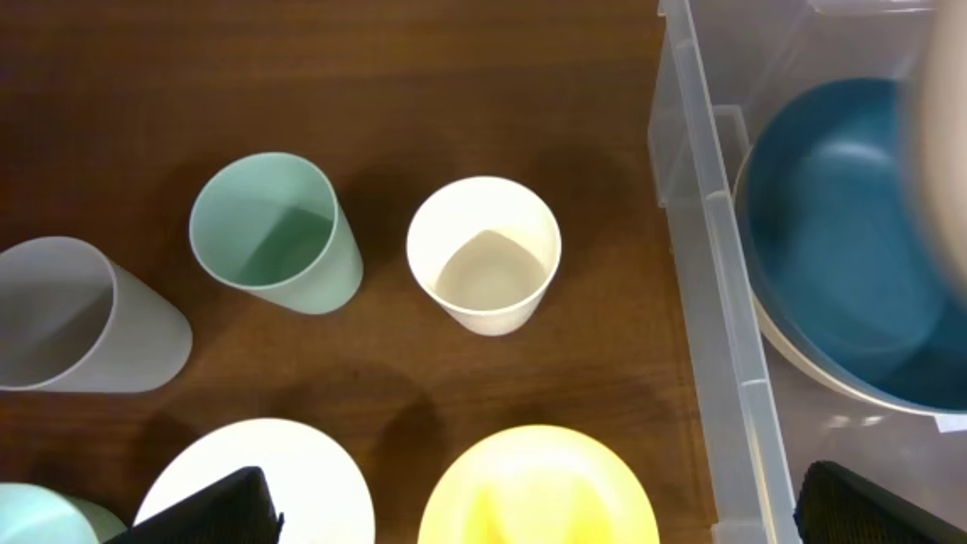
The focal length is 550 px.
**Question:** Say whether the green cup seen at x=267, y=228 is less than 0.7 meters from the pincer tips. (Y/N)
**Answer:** Y.

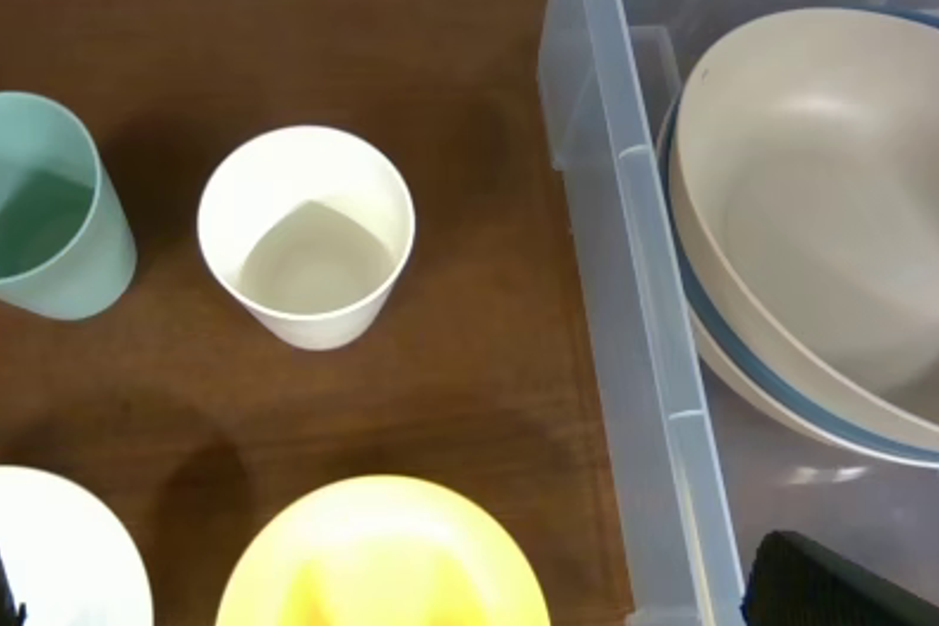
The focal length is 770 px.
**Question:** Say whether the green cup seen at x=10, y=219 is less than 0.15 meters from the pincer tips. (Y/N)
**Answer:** N.

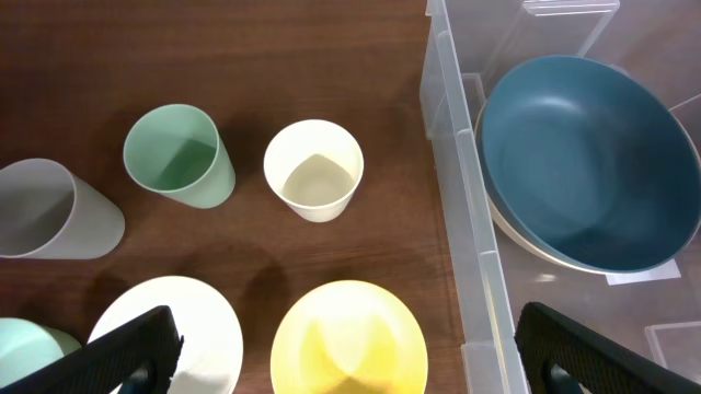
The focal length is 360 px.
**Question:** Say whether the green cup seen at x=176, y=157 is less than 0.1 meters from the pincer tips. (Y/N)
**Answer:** N.

